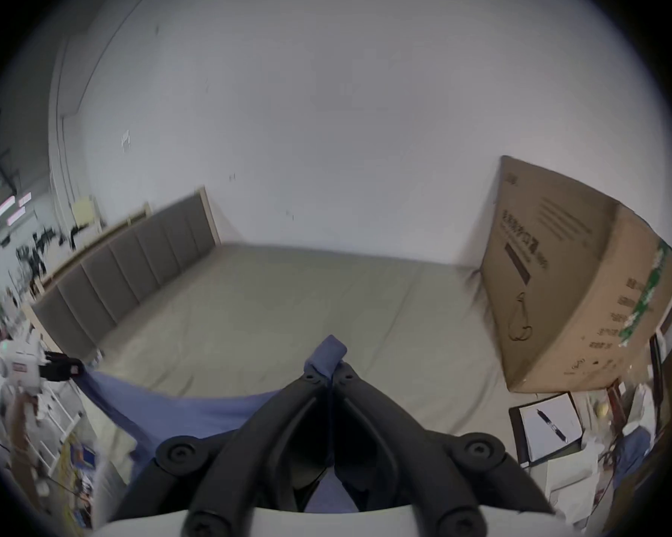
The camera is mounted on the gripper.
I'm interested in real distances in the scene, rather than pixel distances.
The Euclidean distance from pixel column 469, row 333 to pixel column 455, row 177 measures 57 cm.
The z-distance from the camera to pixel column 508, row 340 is 45 cm.
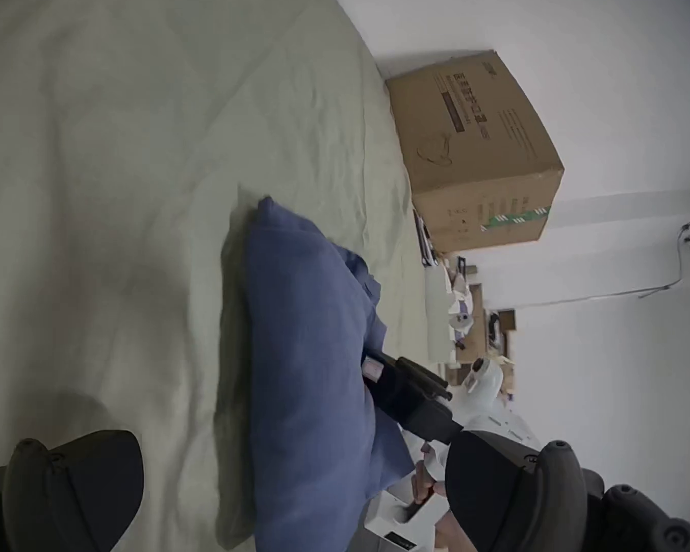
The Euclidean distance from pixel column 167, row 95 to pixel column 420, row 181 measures 83 cm.
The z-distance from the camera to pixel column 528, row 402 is 236 cm.
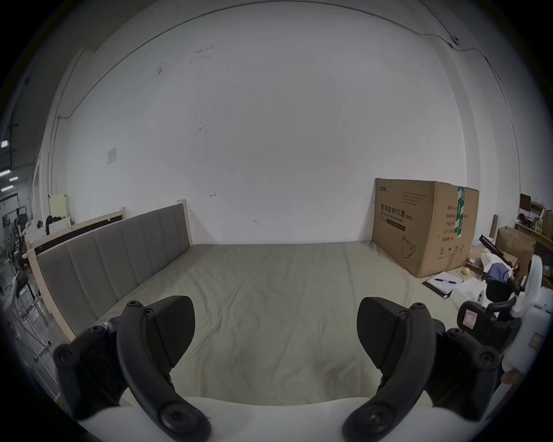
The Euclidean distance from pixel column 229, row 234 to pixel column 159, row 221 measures 54 cm.
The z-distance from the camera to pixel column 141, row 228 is 72 cm.
